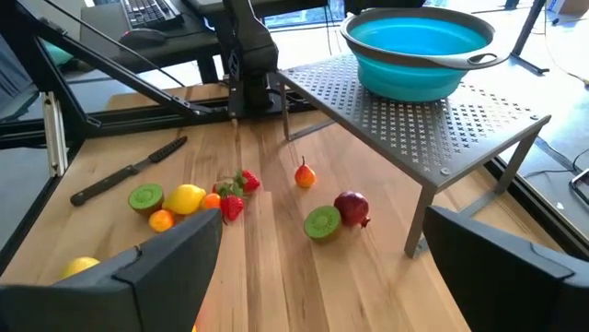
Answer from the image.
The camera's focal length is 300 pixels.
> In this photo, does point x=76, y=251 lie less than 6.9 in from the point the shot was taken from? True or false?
false
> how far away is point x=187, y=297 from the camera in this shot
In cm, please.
7.9 cm
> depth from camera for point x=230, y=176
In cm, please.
50.4 cm
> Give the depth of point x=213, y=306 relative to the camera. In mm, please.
341 mm
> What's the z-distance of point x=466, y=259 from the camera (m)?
0.084 m
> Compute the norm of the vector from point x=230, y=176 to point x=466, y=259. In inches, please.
17.8 in
